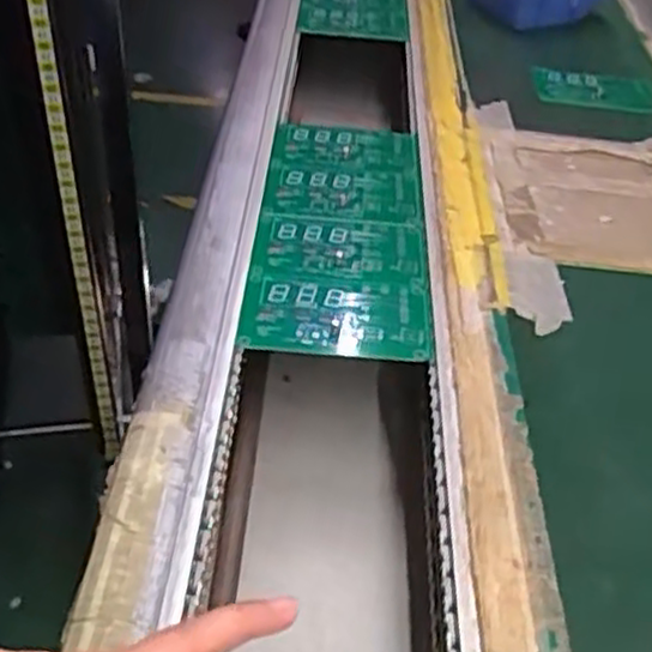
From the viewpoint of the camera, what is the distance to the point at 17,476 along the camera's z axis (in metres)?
1.192

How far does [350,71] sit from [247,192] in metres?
0.444

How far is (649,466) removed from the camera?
464 mm

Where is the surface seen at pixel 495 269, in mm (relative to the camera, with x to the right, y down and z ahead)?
(120, -40, 600)

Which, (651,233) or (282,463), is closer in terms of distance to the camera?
(282,463)

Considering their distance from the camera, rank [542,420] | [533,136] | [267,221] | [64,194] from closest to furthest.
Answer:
1. [542,420]
2. [267,221]
3. [533,136]
4. [64,194]

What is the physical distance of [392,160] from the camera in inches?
29.45

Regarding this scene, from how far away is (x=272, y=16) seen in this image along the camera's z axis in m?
1.050

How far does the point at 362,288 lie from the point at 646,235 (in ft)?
0.788

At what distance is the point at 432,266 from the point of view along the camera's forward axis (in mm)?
612

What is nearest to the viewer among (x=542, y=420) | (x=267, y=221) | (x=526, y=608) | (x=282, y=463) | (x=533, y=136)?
(x=526, y=608)

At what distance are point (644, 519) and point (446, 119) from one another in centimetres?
47.7

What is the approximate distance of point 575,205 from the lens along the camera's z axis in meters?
0.694

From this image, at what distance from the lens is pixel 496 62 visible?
3.471 feet

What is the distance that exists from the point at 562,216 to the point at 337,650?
1.235 ft

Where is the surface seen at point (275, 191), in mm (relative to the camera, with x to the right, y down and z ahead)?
(-41, -110, 695)

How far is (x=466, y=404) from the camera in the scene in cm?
49.6

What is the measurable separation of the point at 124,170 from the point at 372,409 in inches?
16.28

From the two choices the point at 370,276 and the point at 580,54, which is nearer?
the point at 370,276

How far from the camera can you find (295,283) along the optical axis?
589mm

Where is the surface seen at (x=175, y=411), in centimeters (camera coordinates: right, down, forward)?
(-8.3, 4.7, 46.7)

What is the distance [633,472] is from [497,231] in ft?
0.810

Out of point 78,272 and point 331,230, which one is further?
point 78,272
